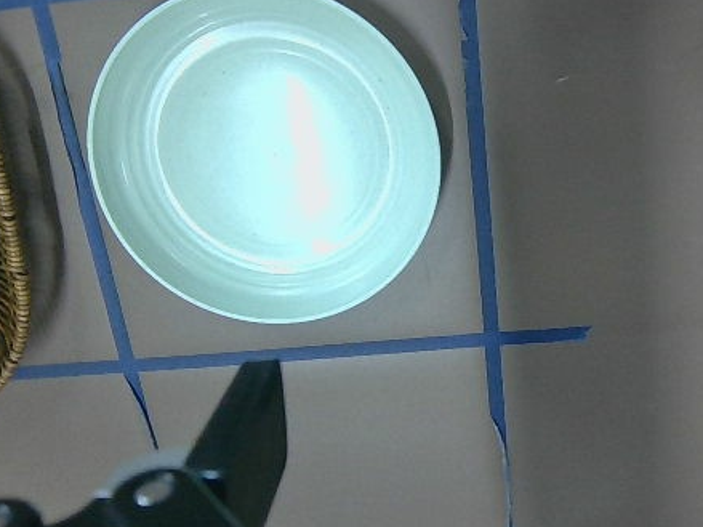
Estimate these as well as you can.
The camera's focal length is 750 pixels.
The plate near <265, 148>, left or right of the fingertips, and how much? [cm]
12.7 centimeters to the left.

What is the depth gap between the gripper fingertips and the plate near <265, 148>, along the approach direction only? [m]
Around 0.281 meters to go.

